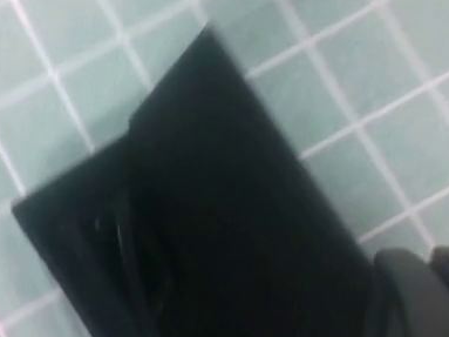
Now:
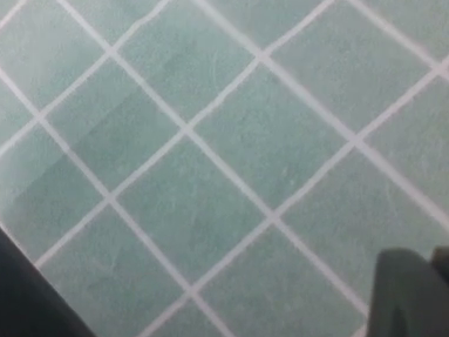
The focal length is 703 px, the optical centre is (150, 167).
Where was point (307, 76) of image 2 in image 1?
[402, 31]
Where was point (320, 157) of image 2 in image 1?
[399, 92]
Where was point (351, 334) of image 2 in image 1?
[394, 215]
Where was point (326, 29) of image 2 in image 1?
[422, 1]
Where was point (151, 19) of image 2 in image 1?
out of view
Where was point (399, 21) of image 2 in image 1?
out of view
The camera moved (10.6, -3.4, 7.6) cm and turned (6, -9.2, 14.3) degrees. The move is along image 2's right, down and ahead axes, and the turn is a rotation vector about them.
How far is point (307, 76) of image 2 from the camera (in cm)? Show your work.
In image 1: (402, 31)
Lens distortion: small
With the camera's turn undone = (402, 31) rotated by (-6, 9.2, -14.3) degrees = (495, 24)
Disparity in x = 495 - 307 = 188 px
Pixels from centre = 495 - 150 = 345 px
Depth = (focal length * move right - pixels from centre * move ahead) / disparity = (703 * 10.6 - 345 * 7.6) / 188 = (7451.8 - 2622) / 188 = 4829.8 / 188 = 25.7 cm
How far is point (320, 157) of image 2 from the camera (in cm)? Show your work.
In image 1: (399, 92)
Lens distortion: small
With the camera's turn undone = (399, 92) rotated by (-6, 9.2, -14.3) degrees = (511, 85)
Disparity in x = 511 - 320 = 191 px
Pixels from centre = 511 - 150 = 361 px
Depth = (focal length * move right - pixels from centre * move ahead) / disparity = (703 * 10.6 - 361 * 7.6) / 191 = (7451.8 - 2743.6) / 191 = 4708.2 / 191 = 24.7 cm
